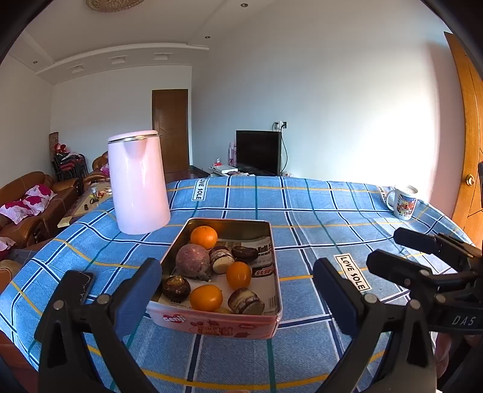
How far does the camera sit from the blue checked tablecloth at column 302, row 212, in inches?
18.1

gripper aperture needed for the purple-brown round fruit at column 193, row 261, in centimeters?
4.8

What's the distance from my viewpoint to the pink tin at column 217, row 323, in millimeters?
154

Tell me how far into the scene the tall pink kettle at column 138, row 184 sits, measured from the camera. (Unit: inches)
13.1

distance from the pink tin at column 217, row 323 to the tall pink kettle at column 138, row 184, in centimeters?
29.8

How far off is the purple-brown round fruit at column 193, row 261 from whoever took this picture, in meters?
0.234

